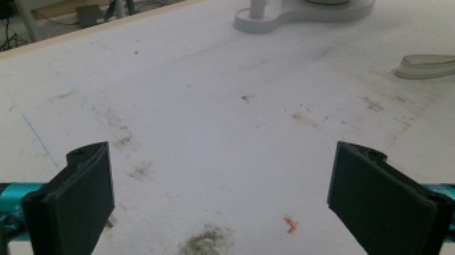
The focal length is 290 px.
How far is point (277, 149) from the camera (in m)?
0.226
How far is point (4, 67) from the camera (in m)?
0.332
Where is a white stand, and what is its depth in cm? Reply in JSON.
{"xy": [258, 19], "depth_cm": 38.8}
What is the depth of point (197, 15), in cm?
44.1
